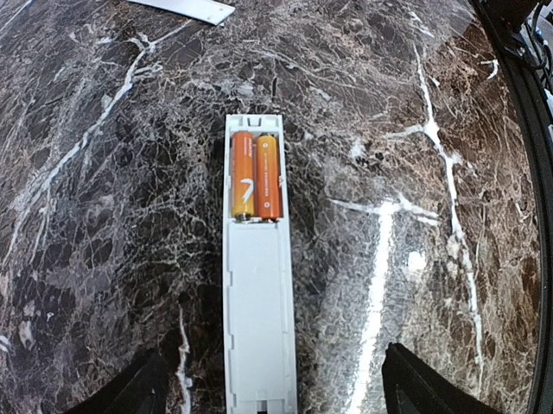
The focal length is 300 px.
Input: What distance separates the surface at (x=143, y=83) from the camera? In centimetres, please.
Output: About 17.9 centimetres from the camera.
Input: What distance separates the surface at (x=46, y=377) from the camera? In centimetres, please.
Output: About 11.2 centimetres from the camera.
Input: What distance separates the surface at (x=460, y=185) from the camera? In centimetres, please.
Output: About 17.2 centimetres from the camera.
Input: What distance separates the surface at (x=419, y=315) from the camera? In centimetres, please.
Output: About 14.1 centimetres from the camera.
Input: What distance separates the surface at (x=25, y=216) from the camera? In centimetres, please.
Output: About 14.1 centimetres from the camera.
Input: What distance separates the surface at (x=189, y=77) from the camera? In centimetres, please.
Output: About 18.3 centimetres from the camera.
